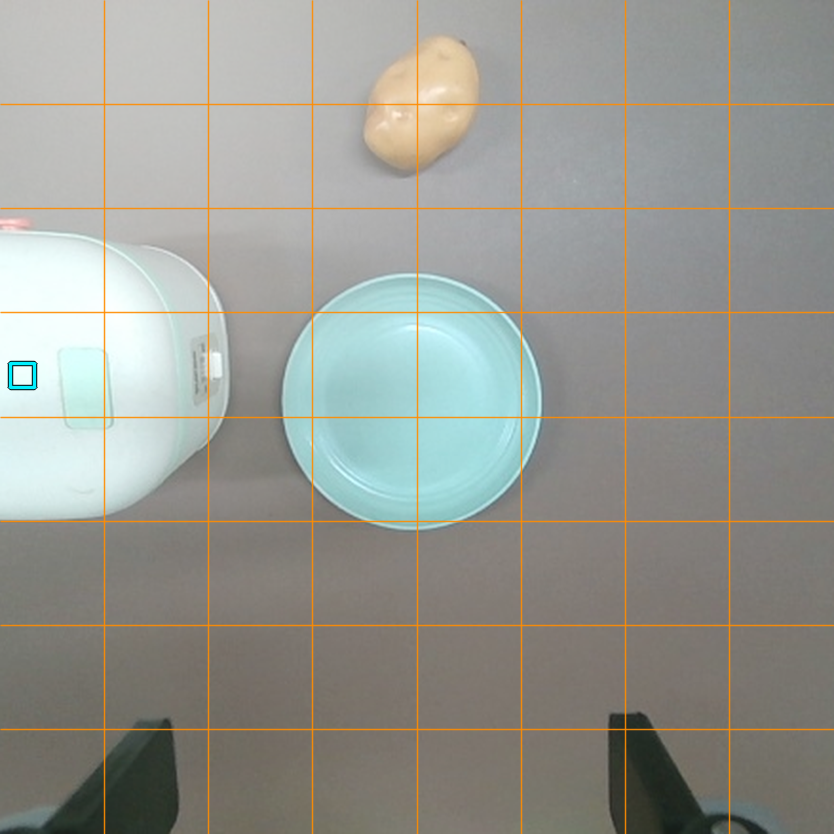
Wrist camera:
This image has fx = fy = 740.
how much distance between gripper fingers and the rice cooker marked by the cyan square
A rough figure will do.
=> around 13 in
